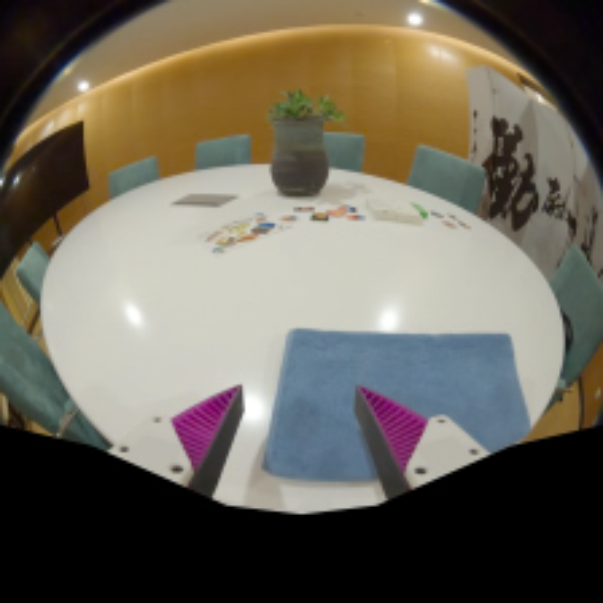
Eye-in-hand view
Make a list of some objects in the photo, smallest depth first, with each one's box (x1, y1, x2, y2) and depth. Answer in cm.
blue towel: [264, 328, 530, 482], 22.8 cm
dark ceramic plant pot: [272, 116, 328, 197], 64.2 cm
gray notebook: [172, 194, 237, 207], 77.8 cm
teal chair: [406, 145, 487, 213], 98.5 cm
teal chair: [108, 156, 159, 199], 130.8 cm
teal chair: [323, 132, 366, 172], 137.2 cm
teal chair: [194, 135, 250, 170], 150.2 cm

